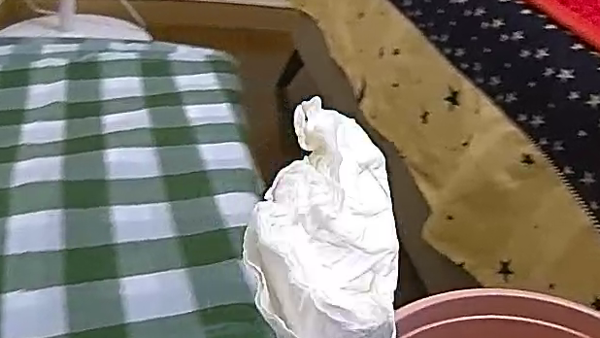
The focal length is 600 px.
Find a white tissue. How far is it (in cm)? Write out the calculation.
Position in the image: (323, 251)
Edge pixels: (258, 308), (393, 311)
Span in the image = sqrt((393 - 258)^2 + (311 - 308)^2) = 135 px
True span: about 2.7 cm
Distance = focal length * true span / span in the image = 600 * 2.7 / 135 = 12.0 cm
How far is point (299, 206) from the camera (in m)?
0.126
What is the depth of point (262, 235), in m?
0.117
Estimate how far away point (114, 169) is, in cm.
34.1
